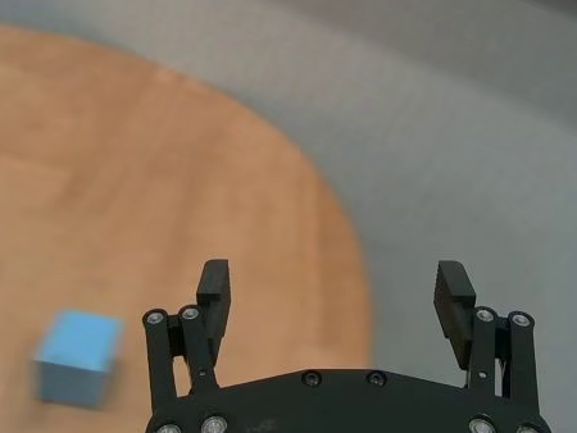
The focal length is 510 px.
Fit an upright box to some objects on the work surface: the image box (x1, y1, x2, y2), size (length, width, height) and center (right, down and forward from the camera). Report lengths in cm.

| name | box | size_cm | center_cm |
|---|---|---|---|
| blue cube | [35, 310, 123, 407] | [3.3, 2.9, 3.0] | [-10.2, 7.1, 26.3] |

